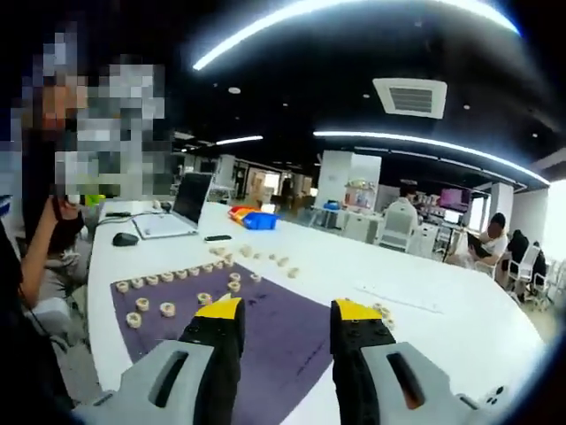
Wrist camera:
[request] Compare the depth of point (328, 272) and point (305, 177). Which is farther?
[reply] point (305, 177)
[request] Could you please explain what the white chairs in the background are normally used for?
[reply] They are normally used for sitting on.
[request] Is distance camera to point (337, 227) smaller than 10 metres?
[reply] yes
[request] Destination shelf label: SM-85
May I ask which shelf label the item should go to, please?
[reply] SM-85
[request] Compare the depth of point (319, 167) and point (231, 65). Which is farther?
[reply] point (319, 167)
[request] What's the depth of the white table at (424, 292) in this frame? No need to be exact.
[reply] 0.4 metres
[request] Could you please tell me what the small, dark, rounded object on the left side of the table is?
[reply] A computer mouse
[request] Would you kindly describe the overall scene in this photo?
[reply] The photo shows a large indoor space that looks like an office, with a dark ceiling and long bright lights. In the foreground, two dark gripper fingers with yellow tips reach over a white table holding a dark purple mat and many small round, pale pieces. People, chairs and desks can be seen in the background.
